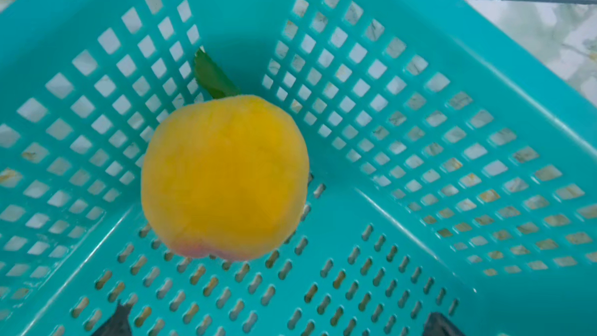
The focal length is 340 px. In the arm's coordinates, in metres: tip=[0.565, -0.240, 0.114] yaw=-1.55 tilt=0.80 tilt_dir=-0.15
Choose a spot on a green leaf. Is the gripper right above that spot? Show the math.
Green leaf: pixel (213, 78)
Where the gripper would land: (241, 296)
Offset right in the picture ≈ -0.020 m
Offset up in the picture ≈ 0.105 m
Picture right, in the arm's axes = (cos(yaw), sin(yaw)) = (cos(-1.55), sin(-1.55)) = (0.021, -1.000)
Picture up, in the arm's axes = (-sin(yaw), cos(yaw)) = (1.000, 0.021)
Move = offset right × picture right + offset up × picture up = -0.020 × (0.021, -1.000) + 0.105 × (1.000, 0.021) = (0.105, 0.022) m
Goal = tip + move = (0.565, -0.240) + (0.105, 0.022) = (0.670, -0.218) m
Distance to move = √(0.105² + 0.022²) = 0.107 m
Lined up (within 0.02 m)? 0.107 ≥ 0.02, so no
